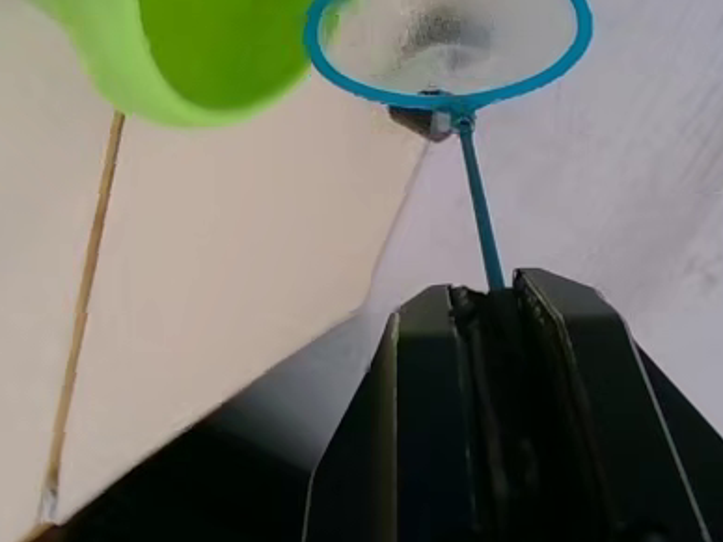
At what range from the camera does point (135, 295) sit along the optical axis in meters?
0.348

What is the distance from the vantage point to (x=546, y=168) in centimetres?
64.0

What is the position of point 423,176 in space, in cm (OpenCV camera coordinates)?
(5.6, -8.5, 65.1)

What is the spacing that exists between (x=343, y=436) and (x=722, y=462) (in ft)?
0.113

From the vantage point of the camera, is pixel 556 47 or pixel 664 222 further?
pixel 664 222

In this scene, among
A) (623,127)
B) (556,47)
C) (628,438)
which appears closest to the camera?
(628,438)

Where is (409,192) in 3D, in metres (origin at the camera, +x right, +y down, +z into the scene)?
(0.043, -0.070, 0.654)

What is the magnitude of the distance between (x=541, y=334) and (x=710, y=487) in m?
0.022

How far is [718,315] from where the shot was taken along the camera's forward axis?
60.3cm

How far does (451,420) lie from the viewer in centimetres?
6.6

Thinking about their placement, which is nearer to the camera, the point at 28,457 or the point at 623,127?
the point at 28,457

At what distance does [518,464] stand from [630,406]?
0.039 ft

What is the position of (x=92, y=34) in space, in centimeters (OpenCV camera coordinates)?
(-5.9, -5.2, 16.7)

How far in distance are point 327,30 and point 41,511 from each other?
11.54 inches

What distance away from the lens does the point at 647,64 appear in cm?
58.0

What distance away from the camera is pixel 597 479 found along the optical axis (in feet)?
0.191

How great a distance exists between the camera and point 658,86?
1.908 feet

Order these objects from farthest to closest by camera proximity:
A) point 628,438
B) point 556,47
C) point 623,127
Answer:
1. point 623,127
2. point 556,47
3. point 628,438

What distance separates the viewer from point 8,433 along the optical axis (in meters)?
0.319

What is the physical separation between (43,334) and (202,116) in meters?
0.151

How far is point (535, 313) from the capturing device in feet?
0.256

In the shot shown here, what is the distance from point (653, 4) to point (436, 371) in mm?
588
